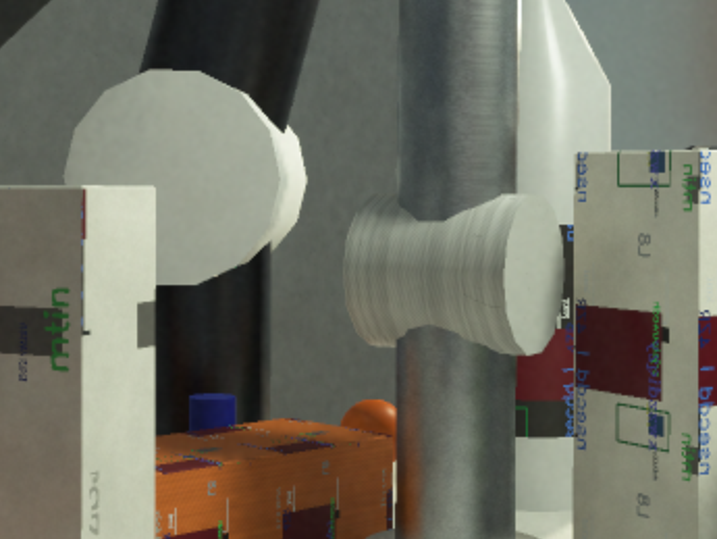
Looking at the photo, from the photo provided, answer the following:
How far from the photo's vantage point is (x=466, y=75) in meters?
0.57

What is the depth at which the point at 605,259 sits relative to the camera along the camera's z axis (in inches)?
23.58

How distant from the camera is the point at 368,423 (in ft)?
3.04

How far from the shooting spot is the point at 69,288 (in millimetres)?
448

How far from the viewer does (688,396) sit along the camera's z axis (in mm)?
564

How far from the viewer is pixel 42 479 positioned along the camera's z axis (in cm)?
45.5

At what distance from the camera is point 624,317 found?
23.27 inches

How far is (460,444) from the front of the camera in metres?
0.57
